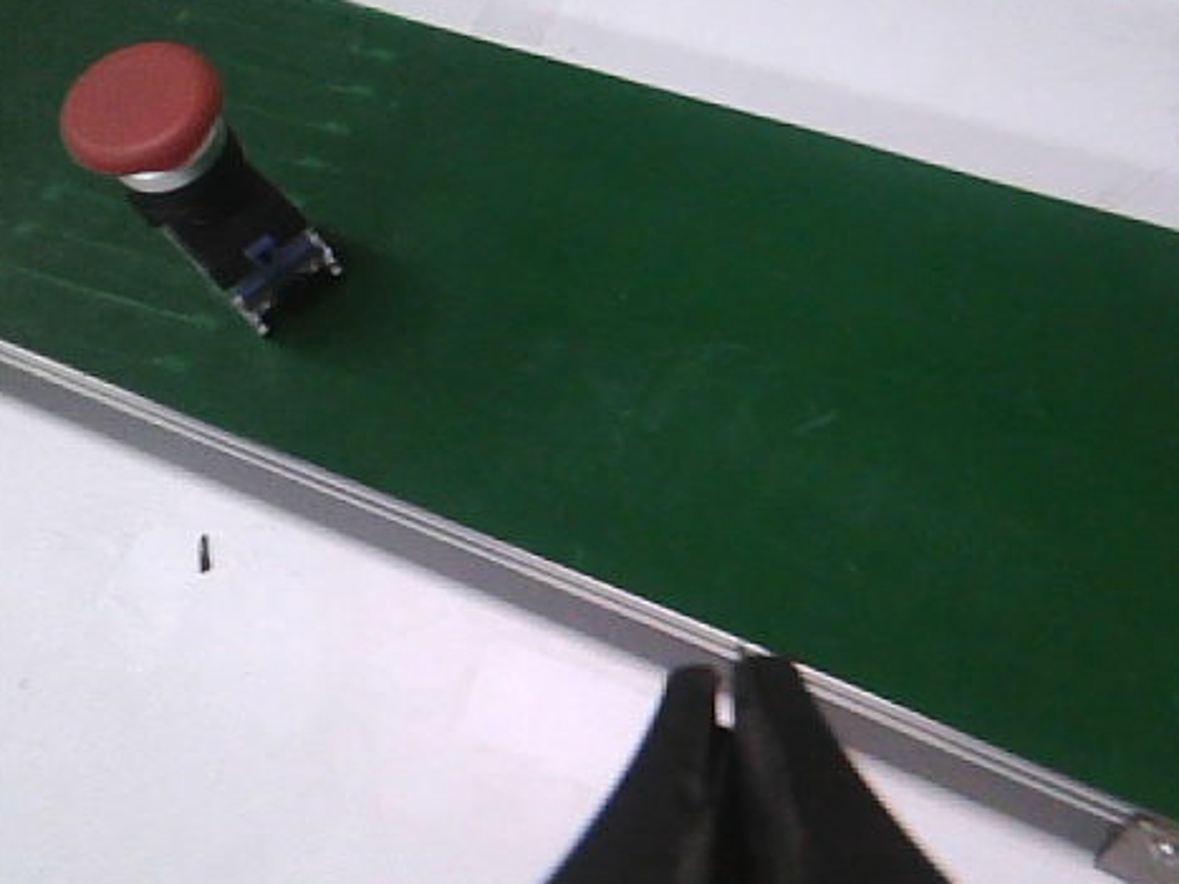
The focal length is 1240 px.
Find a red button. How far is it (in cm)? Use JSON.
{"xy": [137, 114], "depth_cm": 29.3}
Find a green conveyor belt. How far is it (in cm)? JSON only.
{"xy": [1160, 506], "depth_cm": 30.1}
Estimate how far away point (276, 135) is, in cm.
38.3
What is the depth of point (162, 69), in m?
0.298
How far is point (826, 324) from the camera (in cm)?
33.2
